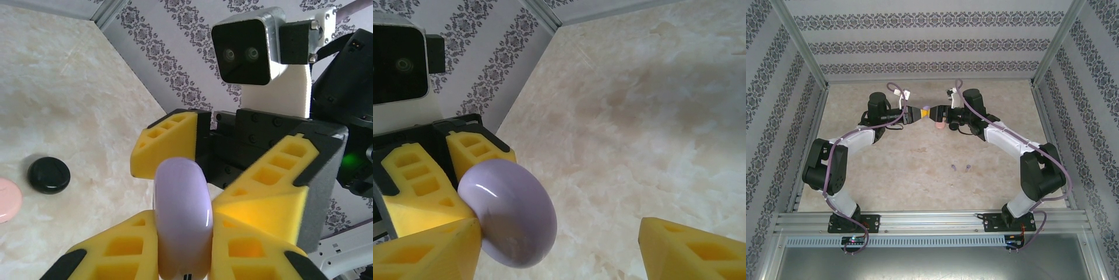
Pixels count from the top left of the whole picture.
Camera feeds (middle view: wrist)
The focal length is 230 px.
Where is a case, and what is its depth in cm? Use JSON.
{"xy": [510, 213], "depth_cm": 8.7}
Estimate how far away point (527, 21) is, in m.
0.697
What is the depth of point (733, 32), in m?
0.304
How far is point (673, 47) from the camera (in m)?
0.361
